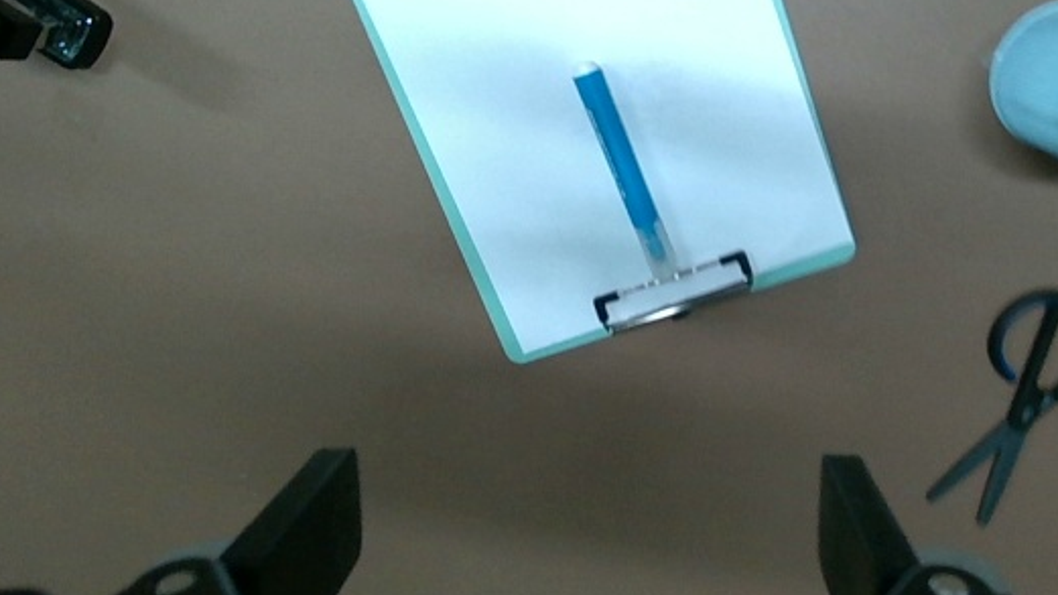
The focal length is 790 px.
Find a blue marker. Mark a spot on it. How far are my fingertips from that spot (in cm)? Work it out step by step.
Where the fingertips would meet: at (596, 474), depth ≈ 16.4 cm
Blue marker: at (591, 84), depth ≈ 43.0 cm
Ahead = object depth - fingertip depth = 43.0 - 16.4 = 26.6 cm
Right of the fingertips ≈ -2.0 cm
Down from the fingertips ≈ -11.7 cm
Total distance = sqrt(ahead^2 + right^2 + down^2) = sqrt(26.6^2 + (-2.0)^2 + (-11.7)^2) = 29.1 cm
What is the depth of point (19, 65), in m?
0.450
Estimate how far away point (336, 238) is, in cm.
47.1
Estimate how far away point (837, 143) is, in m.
0.449
